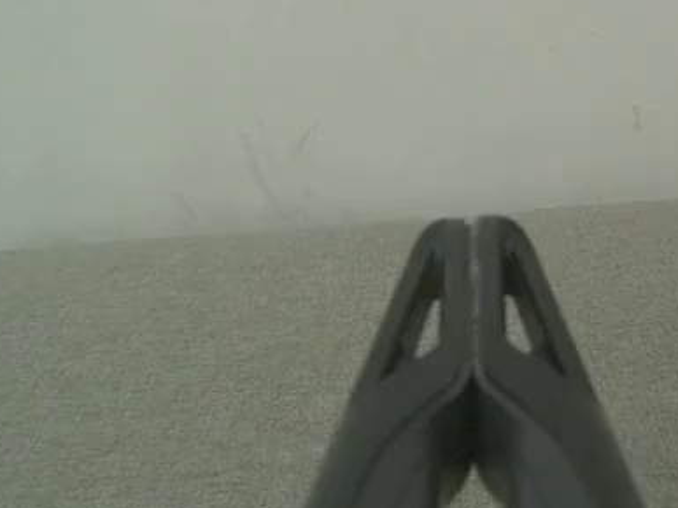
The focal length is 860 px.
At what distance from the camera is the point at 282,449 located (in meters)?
0.333

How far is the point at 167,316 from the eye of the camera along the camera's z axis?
1.407 feet

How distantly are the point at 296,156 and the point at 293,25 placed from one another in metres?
0.101

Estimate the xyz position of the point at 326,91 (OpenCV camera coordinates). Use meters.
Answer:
(-0.009, -0.106, 0.567)

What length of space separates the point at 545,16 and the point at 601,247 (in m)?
0.185

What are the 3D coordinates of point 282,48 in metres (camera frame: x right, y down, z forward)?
(-0.036, -0.130, 0.549)

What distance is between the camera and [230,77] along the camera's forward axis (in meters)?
0.569

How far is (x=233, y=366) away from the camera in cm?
38.2

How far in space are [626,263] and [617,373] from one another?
0.077 meters

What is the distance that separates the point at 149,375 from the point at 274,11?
0.246 m

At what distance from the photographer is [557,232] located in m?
0.419

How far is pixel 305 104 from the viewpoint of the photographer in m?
0.576

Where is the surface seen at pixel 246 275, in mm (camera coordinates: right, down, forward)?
(-44, 10, 446)

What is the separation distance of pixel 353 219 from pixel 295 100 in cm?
10.6

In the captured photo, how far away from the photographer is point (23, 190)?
646mm

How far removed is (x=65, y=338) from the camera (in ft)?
1.419

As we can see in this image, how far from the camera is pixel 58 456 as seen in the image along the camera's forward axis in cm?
36.1
